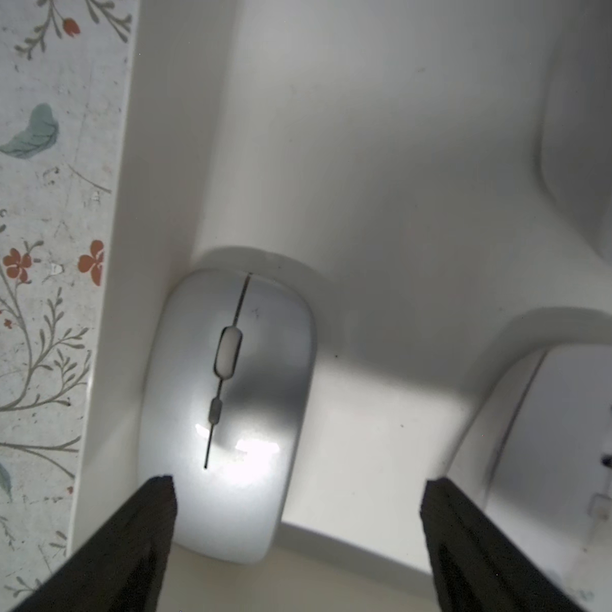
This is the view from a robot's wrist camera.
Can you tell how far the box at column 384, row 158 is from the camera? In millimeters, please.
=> I'd estimate 112mm.
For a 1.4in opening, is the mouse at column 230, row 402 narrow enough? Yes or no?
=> No.
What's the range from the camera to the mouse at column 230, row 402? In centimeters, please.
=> Roughly 11.2cm.
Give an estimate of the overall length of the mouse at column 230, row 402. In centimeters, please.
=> Roughly 10.0cm at its longest.
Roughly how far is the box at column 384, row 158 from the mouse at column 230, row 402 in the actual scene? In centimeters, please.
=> Somewhere around 9.0cm.
